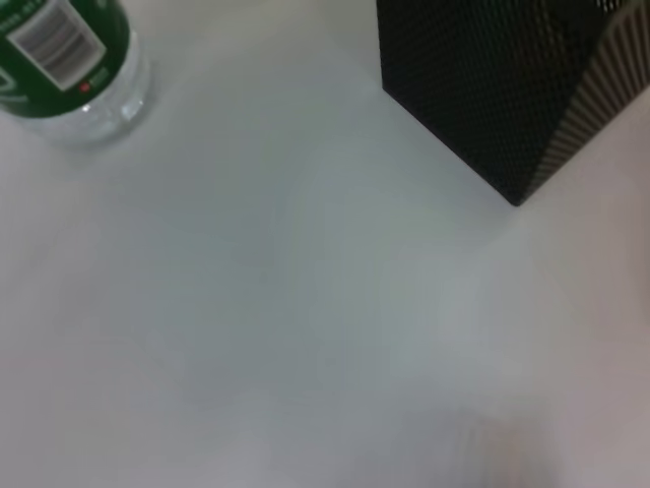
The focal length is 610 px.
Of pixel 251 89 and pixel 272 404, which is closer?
pixel 272 404

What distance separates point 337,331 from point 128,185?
101 mm

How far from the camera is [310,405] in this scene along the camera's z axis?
0.21 metres

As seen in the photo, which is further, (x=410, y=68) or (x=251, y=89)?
(x=251, y=89)

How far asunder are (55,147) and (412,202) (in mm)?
145

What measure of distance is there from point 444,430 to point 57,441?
133mm

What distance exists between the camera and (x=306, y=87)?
0.24m

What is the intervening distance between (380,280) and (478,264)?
1.37 inches

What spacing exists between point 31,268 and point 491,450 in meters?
0.18

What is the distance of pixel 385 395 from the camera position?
20.7cm

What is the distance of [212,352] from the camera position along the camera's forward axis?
0.715 ft

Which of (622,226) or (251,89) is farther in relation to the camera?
(251,89)

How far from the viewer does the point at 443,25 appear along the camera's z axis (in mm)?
174

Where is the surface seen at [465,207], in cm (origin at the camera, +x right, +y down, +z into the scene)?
(4.8, -1.4, 22.3)

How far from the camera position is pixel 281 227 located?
229mm

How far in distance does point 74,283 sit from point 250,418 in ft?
0.28

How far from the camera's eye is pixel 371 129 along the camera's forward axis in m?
0.24

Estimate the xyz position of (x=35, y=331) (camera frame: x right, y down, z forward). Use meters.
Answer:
(-0.109, 0.032, 0.228)

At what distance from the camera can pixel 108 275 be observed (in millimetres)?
231

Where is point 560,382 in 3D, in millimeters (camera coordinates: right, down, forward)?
(74, 45, 202)

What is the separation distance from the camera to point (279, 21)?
0.26 m
